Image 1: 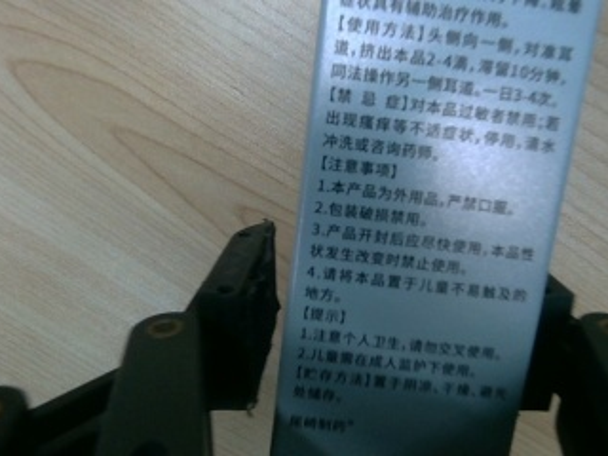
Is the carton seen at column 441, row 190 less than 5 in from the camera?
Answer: Yes
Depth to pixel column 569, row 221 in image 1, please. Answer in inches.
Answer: 5
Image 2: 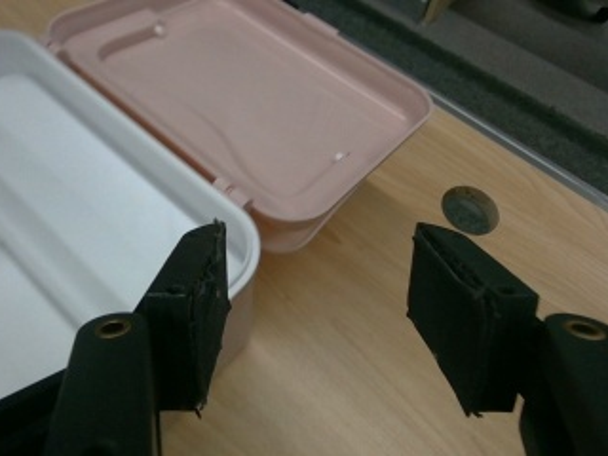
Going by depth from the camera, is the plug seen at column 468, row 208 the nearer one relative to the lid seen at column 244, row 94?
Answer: No
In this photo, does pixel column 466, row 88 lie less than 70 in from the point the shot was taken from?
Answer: Yes
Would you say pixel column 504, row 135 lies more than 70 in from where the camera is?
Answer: No
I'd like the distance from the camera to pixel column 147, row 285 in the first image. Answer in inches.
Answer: 6
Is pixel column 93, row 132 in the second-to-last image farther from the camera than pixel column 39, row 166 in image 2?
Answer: No
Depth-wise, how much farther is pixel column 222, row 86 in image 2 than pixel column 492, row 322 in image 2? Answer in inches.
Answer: 8
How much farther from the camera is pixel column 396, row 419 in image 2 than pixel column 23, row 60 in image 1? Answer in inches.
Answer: 5
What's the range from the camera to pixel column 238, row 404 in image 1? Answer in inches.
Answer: 3
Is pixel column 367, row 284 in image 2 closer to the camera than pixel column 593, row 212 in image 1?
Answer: No
